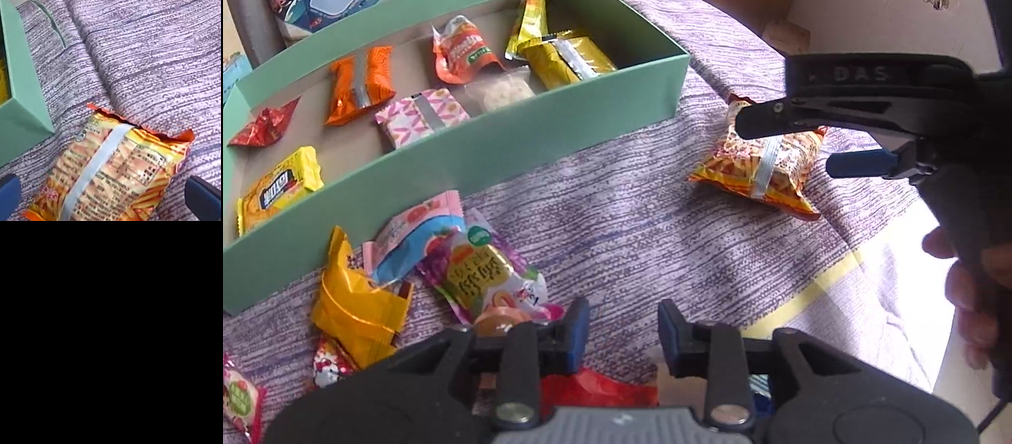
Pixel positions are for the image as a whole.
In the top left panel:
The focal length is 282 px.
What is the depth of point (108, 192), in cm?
15.8
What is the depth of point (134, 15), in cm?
28.6
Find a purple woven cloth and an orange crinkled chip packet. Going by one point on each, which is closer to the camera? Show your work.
Purple woven cloth: pixel (205, 58), depth ≈ 23.2 cm
Orange crinkled chip packet: pixel (110, 183), depth ≈ 16.0 cm
Compare the depths: 16.0 < 23.2
Closer: orange crinkled chip packet
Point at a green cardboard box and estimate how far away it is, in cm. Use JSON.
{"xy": [30, 103], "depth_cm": 22.2}
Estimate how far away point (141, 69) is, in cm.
23.4
